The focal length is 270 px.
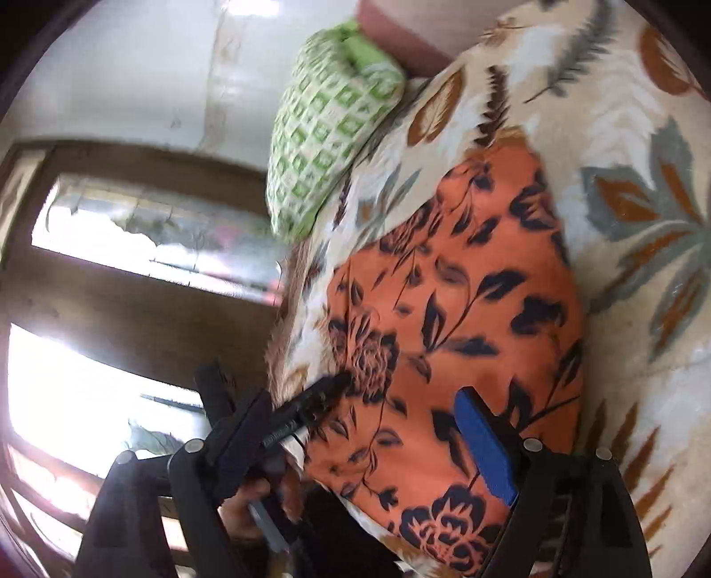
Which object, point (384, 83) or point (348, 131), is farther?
point (348, 131)

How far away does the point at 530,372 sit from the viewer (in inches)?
4.25

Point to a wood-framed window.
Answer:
(151, 249)

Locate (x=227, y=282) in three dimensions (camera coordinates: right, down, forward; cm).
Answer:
(-54.0, -12.1, 102.7)

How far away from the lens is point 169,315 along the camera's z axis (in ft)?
2.94

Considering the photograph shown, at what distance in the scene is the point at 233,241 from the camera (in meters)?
1.04

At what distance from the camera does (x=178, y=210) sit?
0.92 meters

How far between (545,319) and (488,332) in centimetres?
3.2

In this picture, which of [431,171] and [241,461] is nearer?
[241,461]

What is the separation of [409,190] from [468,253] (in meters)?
0.21

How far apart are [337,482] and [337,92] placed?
1.811ft

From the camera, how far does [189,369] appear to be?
927 millimetres

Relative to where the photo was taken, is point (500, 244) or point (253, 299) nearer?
point (500, 244)

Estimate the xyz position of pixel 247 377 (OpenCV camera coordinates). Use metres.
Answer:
(-0.458, 0.266, 1.035)

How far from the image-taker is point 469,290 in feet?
0.50

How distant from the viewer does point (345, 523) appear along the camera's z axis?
27.3 centimetres

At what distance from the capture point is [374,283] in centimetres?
26.0

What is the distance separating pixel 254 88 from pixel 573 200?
3.526 feet
